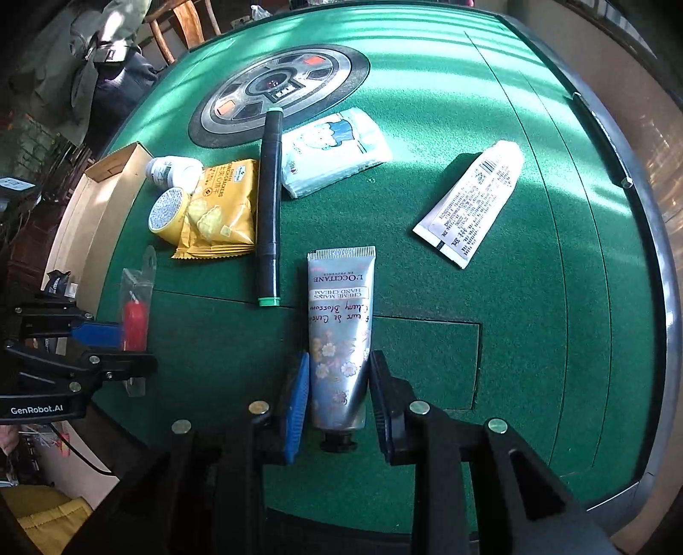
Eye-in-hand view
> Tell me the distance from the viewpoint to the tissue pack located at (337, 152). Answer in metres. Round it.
0.15 m.
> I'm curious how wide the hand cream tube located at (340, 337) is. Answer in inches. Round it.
That'd be about 1 in.
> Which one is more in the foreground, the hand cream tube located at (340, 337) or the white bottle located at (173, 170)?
The hand cream tube is the nearer one.
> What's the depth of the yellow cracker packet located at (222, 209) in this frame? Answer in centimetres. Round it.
About 14 cm from the camera.
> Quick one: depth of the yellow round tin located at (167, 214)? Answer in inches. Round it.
The yellow round tin located at (167, 214) sits about 6 in away.
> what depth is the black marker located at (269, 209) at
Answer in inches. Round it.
Looks like 6 in.
